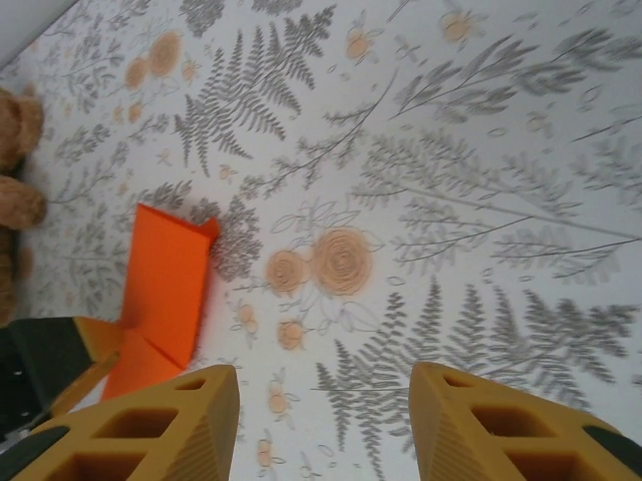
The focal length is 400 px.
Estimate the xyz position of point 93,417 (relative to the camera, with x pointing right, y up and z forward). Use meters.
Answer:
(-0.039, -0.031, 0.068)

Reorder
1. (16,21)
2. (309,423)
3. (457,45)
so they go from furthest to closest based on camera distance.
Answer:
(16,21), (309,423), (457,45)

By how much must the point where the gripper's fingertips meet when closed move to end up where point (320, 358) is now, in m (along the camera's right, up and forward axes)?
(-0.001, -0.036, 0.140)

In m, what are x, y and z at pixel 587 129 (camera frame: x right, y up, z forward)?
(0.116, 0.048, 0.172)

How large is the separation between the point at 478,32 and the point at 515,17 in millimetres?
17

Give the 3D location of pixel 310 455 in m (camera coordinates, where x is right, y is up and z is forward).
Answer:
(-0.007, -0.127, 0.231)

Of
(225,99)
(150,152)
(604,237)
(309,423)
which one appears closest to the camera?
(604,237)

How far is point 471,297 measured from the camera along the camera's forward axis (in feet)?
0.628

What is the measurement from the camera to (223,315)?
10.92 inches

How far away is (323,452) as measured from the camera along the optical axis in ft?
0.743

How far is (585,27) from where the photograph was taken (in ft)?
0.576

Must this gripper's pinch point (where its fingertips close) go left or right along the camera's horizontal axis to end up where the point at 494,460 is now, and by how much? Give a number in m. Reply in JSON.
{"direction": "right", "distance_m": 0.024}

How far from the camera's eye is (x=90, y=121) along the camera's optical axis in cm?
39.6

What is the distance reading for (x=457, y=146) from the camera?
0.201 metres

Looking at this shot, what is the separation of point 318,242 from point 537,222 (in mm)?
118

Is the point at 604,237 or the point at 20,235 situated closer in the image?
the point at 604,237

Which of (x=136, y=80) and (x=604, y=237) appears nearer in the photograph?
(x=604, y=237)

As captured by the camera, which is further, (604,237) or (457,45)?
(457,45)

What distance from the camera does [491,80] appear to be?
0.195m

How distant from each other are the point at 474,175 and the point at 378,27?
0.109 m

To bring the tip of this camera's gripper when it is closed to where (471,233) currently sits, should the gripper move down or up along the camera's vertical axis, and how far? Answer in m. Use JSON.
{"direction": "up", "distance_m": 0.037}

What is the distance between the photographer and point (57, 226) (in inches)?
16.32

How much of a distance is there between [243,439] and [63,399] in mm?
128

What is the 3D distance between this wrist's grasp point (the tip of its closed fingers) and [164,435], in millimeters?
41

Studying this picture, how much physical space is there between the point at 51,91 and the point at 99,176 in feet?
0.530

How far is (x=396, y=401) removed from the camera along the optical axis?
0.678 ft

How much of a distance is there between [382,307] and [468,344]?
0.156 ft
